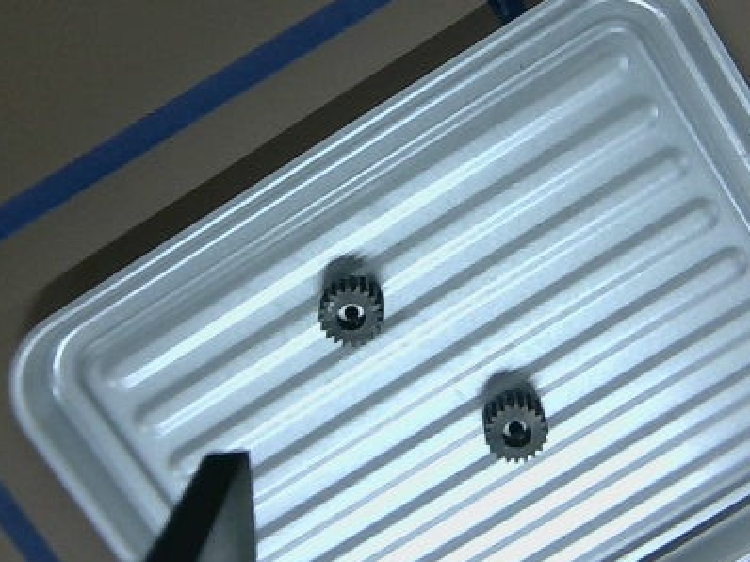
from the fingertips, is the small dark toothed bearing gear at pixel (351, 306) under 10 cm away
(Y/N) N.
